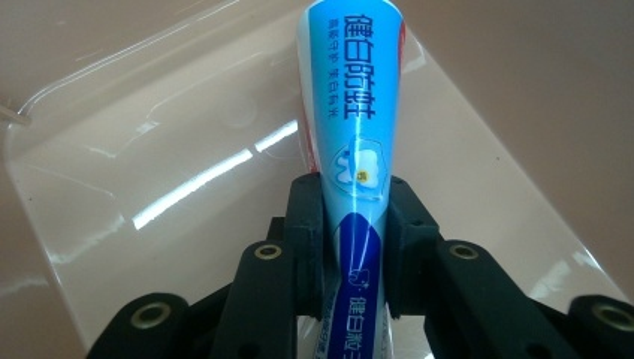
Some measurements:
### Which one is closer to the lens, the spot at (x=579, y=18) or the spot at (x=214, y=284), in this image?
spot at (x=579, y=18)

### What's nearer the camera in this picture, the blue-and-white toothpaste tube at (x=352, y=112) or the spot at (x=524, y=166)?
blue-and-white toothpaste tube at (x=352, y=112)

### What's the camera's distance to the spot at (x=232, y=216)? I need it in millimeters. Number only.
123

### what's the real distance the blue-and-white toothpaste tube at (x=352, y=112) to the spot at (x=579, y=18)
I need it in millimeters. Number only.
69

### How far off is the spot at (x=554, y=316) from whoever took this picture? I need it in millimeters. Number only.
60

### Is the spot at (x=112, y=219) nearer to the point the photo was taken from than the spot at (x=628, y=168)?
no

### How far are the spot at (x=628, y=168) and the spot at (x=232, y=216) from each other? I need it in millimeters. Number only.
129

